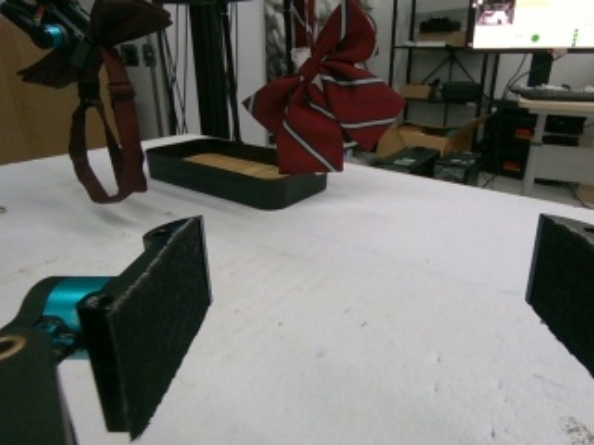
Q1. Depth of pixel (314, 190) from the viewer?
A1. Its depth is about 0.41 m.

Q2. How far back from the lens is pixel (500, 30)?
A2. Depth: 1.46 m.

Q3. How far into the scene is pixel (167, 39), counting from the camera?
A3. Around 1.37 m.

Q4. Which has the larger distance to the camera, pixel (539, 195) or pixel (537, 21)?
A4. Pixel (539, 195) is further.

